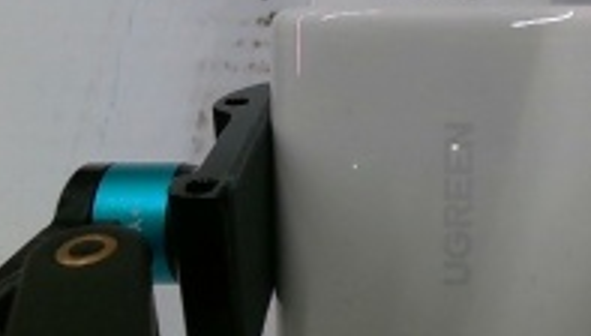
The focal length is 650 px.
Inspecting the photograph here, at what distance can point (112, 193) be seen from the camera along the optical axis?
0.292ft

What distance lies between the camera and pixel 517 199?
8.0 cm

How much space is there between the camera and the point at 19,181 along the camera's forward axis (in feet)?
0.898

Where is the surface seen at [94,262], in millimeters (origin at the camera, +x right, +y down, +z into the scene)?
(-21, 10, 73)

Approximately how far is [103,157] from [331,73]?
202 mm

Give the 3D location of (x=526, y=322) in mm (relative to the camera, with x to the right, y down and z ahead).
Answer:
(32, 21, 87)

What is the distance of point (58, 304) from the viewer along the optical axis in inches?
2.60

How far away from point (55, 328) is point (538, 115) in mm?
57

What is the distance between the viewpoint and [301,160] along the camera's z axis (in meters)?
0.087

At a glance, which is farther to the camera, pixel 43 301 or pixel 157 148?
pixel 157 148

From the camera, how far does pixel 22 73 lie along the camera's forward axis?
286 millimetres

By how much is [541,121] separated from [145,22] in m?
0.230

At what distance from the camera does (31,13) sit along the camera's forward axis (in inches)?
11.52

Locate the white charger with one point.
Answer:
(454, 217)

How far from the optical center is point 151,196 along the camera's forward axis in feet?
0.288
